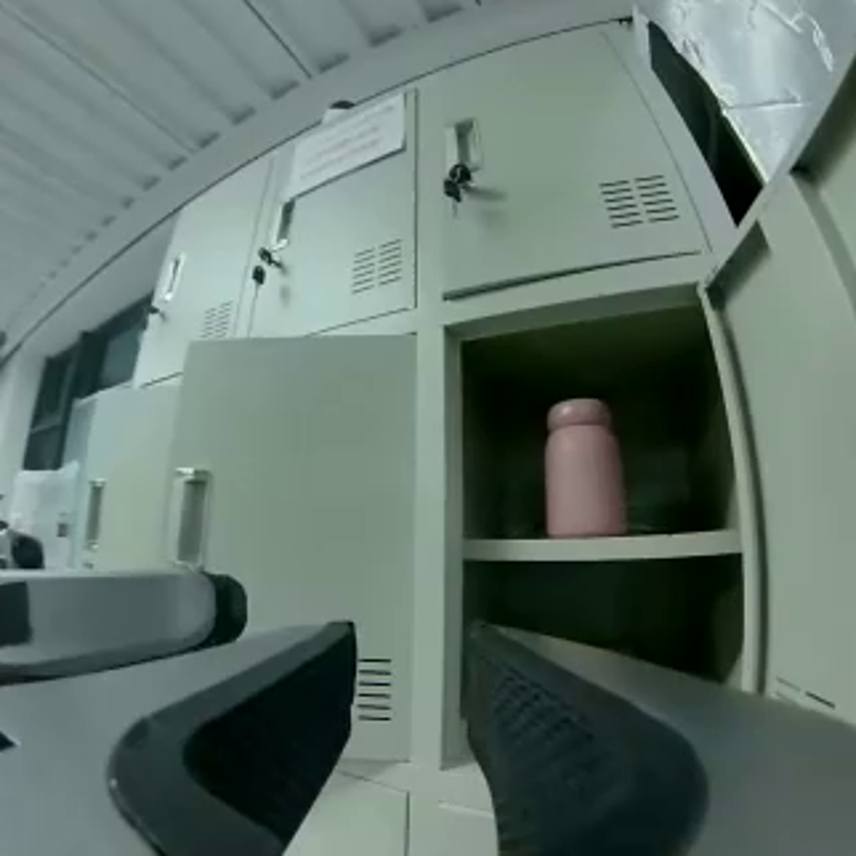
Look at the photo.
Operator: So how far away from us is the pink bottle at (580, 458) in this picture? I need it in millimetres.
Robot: 363
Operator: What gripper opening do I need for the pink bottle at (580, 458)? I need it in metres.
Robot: 0.07
